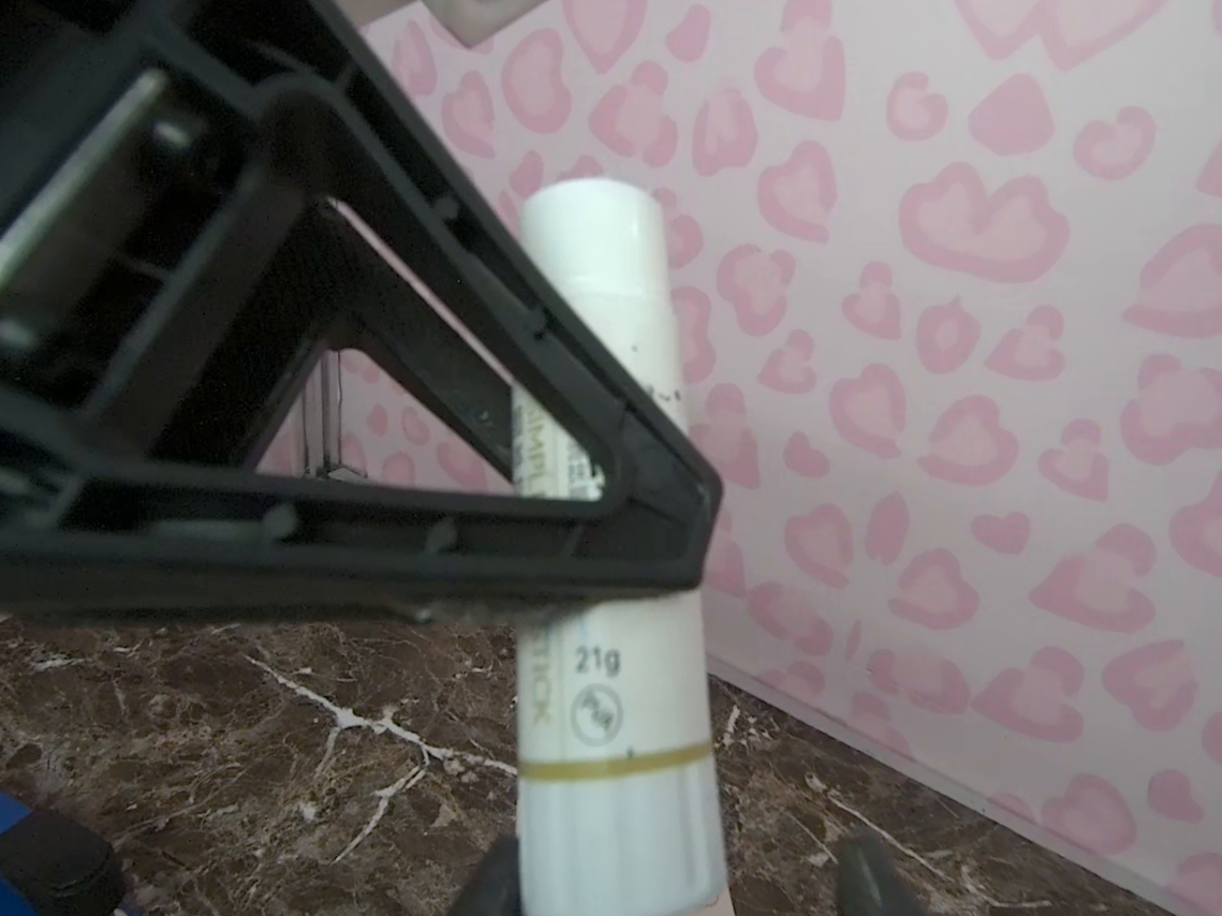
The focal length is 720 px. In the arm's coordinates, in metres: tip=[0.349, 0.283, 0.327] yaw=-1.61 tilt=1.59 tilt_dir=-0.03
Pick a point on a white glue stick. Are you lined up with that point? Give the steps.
White glue stick: pixel (620, 832)
Spot straight below the gripper: (675, 822)
Error right in the image: about -0.008 m
Error up in the image: about -0.008 m
Image right, in the arm's axes = (cos(yaw), sin(yaw)) = (cos(-1.61), sin(-1.61)) = (-0.039, -0.999)
Image up, in the arm's axes = (-sin(yaw), cos(yaw)) = (0.999, -0.039)
Move = error right * image right + error up * image up = -0.008 * (-0.039, -0.999) + (-0.008) * (0.999, -0.039) = (-0.008, 0.008) m
Target = tip + move = (0.349, 0.283) + (-0.008, 0.008) = (0.341, 0.291) m
Length of the move = sqrt((-0.008)^2 + 0.008^2) = 0.011 m
Lined up (within 0.02 m)? 0.011 < 0.02, so yes
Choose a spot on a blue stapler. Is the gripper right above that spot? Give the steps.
Blue stapler: pixel (27, 873)
Spot straight below the gripper: (675, 822)
Error right in the image: about -0.263 m
Error up in the image: about 0.151 m, after correcting for the viewing angle (in raw pixels, the point is below the landing spot)
Image right, in the arm's axes = (cos(yaw), sin(yaw)) = (cos(-1.61), sin(-1.61)) = (-0.039, -0.999)
Image up, in the arm's axes = (-sin(yaw), cos(yaw)) = (0.999, -0.039)
Move = error right * image right + error up * image up = -0.263 * (-0.039, -0.999) + 0.151 * (0.999, -0.039) = (0.161, 0.257) m
Target = tip + move = (0.349, 0.283) + (0.161, 0.257) = (0.510, 0.540) m
Length of the move = sqrt(0.161^2 + 0.257^2) = 0.303 m
Lined up (within 0.02 m)? 0.303 >= 0.02, so no
